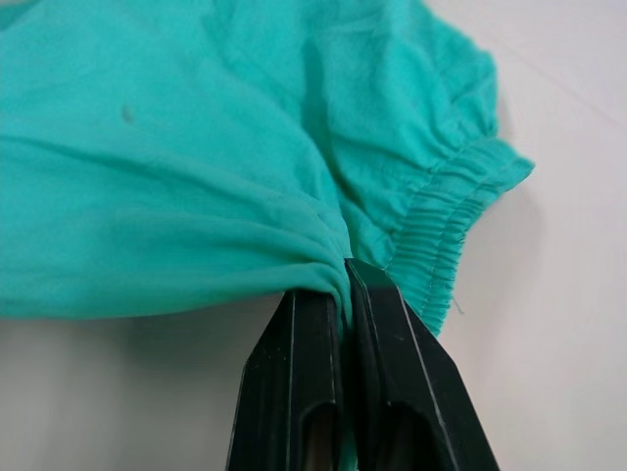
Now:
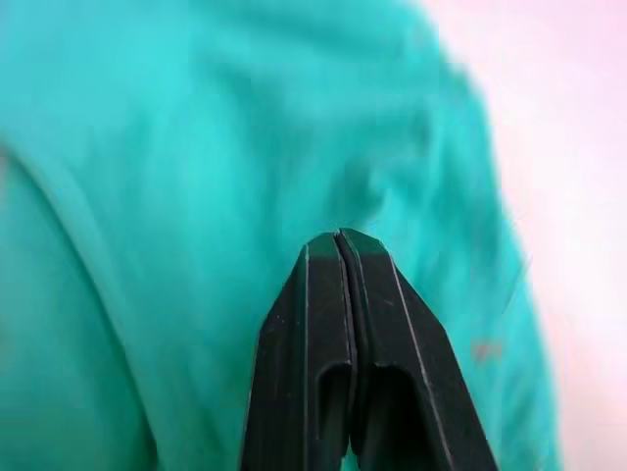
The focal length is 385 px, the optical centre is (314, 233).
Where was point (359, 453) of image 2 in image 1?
on the gripper
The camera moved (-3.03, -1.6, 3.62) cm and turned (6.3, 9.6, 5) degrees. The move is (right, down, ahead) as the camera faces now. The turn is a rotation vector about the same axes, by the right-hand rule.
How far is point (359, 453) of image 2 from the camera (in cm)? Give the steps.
Same point in image 1: it moves with the camera, so can't triangulate
Depth by eye ≈ 6.7 cm
